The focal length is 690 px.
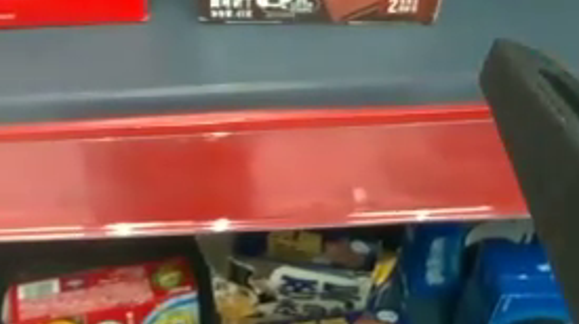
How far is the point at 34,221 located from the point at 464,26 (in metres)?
0.17

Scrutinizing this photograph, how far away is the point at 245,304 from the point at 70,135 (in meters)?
0.33

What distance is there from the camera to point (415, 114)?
9.42 inches

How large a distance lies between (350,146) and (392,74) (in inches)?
1.26

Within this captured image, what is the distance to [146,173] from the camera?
0.732 ft

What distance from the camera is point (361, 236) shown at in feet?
1.69

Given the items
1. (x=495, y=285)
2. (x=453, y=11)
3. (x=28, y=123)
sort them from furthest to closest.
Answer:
(x=495, y=285) → (x=453, y=11) → (x=28, y=123)

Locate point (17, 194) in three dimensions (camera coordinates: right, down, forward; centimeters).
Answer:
(-8.9, 1.1, 21.8)

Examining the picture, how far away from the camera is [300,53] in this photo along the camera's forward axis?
255mm

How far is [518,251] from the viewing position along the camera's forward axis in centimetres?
56.5

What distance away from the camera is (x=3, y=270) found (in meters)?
0.53

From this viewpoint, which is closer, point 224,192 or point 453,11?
point 224,192

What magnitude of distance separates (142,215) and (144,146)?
2.4 centimetres

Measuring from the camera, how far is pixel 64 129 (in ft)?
0.70

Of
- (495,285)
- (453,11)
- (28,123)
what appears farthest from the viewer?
(495,285)

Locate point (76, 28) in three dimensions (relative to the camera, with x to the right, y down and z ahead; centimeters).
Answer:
(-8.2, -5.2, 25.7)

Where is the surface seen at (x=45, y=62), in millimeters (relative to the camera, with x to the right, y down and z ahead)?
(-88, -36, 240)

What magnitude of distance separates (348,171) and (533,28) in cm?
10.0

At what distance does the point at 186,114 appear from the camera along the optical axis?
0.23m

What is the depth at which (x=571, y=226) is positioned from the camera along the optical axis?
0.358 feet

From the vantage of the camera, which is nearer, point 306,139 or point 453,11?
point 306,139

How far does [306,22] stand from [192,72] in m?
0.05
